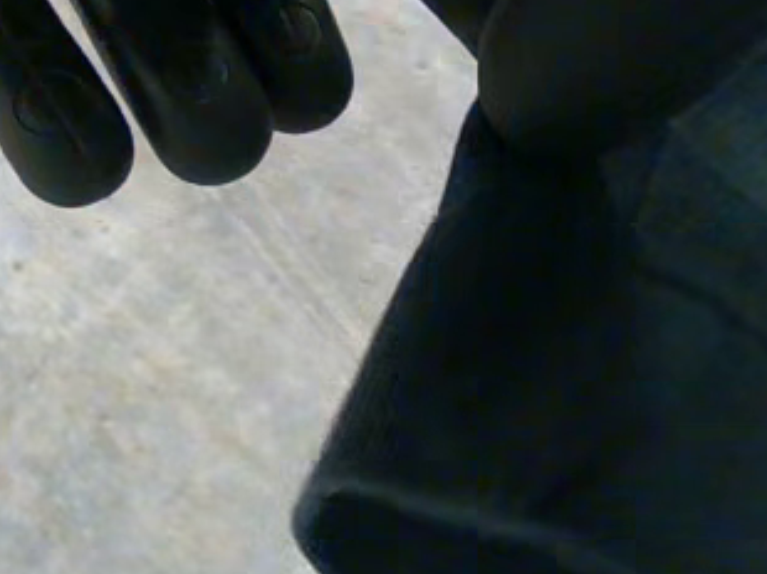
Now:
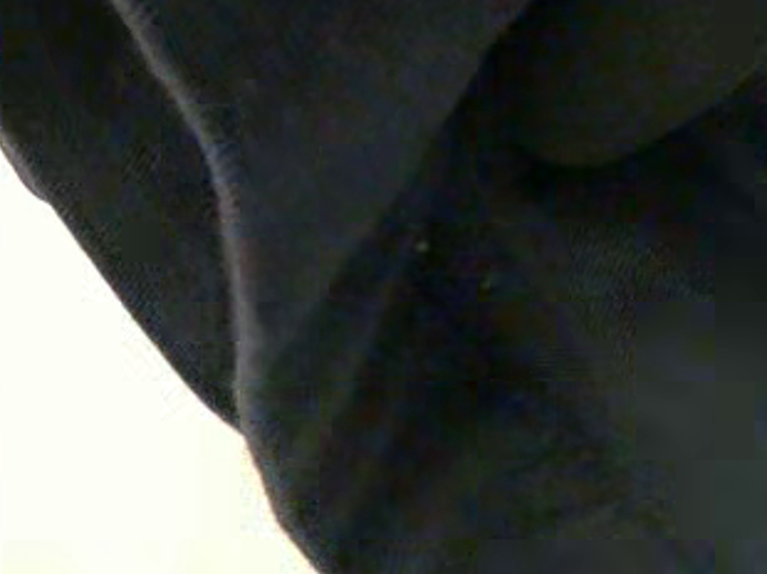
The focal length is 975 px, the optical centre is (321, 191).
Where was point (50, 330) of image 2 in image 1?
out of view
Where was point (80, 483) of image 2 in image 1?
out of view
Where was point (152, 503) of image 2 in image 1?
[24, 436]
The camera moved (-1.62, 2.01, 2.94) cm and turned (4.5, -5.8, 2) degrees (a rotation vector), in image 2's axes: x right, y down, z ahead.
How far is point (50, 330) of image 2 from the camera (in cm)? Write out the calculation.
Match in image 1: out of view, so can't triangulate
Depth ≈ 54.4 cm
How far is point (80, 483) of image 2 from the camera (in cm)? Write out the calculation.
Match in image 1: out of view, so can't triangulate
Depth ≈ 53.9 cm
